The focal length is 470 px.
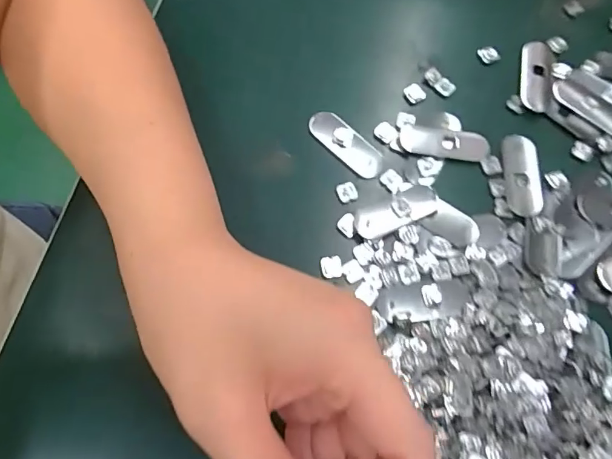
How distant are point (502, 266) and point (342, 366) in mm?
147

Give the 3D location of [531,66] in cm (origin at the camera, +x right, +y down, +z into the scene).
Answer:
(13.6, -9.9, 28.3)

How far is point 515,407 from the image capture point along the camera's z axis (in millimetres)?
219

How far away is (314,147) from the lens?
0.268 metres

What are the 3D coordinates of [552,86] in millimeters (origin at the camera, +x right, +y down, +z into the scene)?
(148, -86, 280)

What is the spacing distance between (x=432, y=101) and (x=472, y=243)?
0.091 meters

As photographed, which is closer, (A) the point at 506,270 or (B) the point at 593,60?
(A) the point at 506,270

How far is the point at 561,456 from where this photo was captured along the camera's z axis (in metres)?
0.210

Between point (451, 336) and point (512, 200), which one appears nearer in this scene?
point (451, 336)

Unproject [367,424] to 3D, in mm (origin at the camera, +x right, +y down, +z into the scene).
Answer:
(18, 56, 134)

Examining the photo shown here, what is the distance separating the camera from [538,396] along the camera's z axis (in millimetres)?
221

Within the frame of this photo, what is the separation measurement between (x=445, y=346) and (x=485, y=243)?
59 millimetres

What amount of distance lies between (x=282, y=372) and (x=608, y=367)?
18.2 centimetres

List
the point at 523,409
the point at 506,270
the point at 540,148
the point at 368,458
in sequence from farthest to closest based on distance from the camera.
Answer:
the point at 540,148, the point at 506,270, the point at 523,409, the point at 368,458

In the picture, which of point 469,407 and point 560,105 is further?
point 560,105

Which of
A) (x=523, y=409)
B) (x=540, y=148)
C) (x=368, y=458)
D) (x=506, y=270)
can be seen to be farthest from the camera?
(x=540, y=148)

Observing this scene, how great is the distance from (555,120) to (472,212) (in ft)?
0.260

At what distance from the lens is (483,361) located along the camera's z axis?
0.231 m

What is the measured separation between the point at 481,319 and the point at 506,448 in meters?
0.059

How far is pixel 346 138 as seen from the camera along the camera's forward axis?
269 mm

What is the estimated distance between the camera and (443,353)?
0.230 meters

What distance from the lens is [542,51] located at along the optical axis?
0.288m

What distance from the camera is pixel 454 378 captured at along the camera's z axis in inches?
8.87
